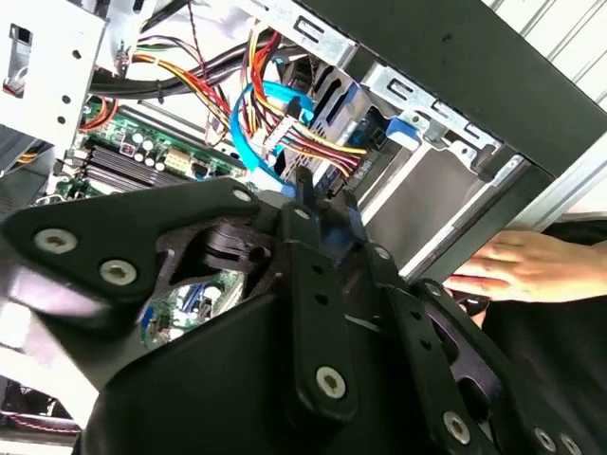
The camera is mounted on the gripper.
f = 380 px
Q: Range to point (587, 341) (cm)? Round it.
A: Around 57 cm.
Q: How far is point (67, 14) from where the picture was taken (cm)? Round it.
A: I'd estimate 14 cm.
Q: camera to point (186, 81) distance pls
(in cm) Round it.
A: It's 24 cm away.
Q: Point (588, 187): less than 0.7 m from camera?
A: yes
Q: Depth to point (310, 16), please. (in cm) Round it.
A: About 14 cm.
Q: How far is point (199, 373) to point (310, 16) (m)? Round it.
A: Close to 0.13 m.
